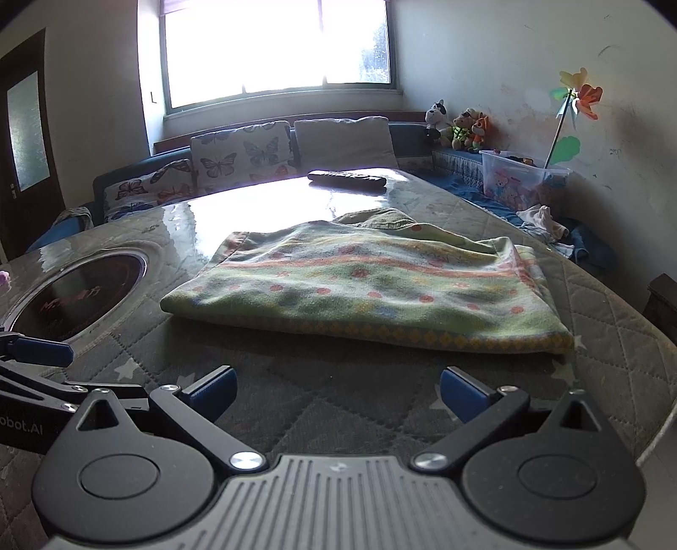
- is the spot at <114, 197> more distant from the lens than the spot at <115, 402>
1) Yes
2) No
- 1
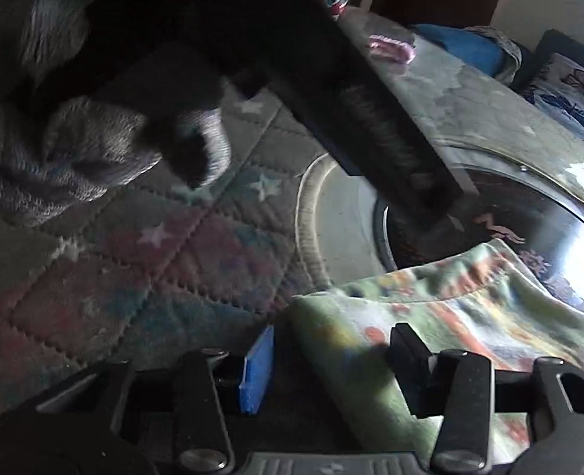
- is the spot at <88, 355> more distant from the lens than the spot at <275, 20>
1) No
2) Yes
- 2
